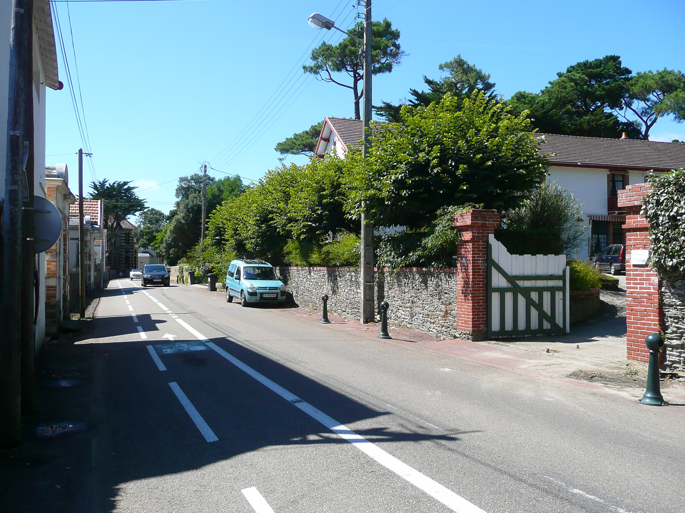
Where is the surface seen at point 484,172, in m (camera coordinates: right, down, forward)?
(3.66, -2.17, 13.55)

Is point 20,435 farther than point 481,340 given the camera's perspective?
No

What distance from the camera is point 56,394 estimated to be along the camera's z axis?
303 inches

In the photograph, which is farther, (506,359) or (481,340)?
(481,340)

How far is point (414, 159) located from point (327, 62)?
2964 cm

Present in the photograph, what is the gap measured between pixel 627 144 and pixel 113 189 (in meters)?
68.7

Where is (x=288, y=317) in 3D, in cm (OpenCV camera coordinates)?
(-194, 222, 1914)

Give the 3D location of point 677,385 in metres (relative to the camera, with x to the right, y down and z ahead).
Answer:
(5.03, 1.93, 7.87)

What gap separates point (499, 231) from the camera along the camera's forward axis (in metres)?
13.6

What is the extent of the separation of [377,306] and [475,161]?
5.63m

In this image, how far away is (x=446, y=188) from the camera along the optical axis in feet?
46.6

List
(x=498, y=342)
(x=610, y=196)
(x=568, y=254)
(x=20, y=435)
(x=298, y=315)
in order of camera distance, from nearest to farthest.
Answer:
(x=20, y=435)
(x=498, y=342)
(x=568, y=254)
(x=298, y=315)
(x=610, y=196)

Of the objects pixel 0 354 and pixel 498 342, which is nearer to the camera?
pixel 0 354

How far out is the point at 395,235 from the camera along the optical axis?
52.6ft

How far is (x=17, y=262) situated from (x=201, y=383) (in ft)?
11.6

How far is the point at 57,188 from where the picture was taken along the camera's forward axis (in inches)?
678

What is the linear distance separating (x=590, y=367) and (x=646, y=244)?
2.32m

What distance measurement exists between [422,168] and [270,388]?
8.32 meters

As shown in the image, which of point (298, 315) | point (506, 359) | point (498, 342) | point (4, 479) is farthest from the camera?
point (298, 315)

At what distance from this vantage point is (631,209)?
8983 millimetres

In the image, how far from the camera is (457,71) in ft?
149

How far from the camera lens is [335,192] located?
20568 mm

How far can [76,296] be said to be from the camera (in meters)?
23.1
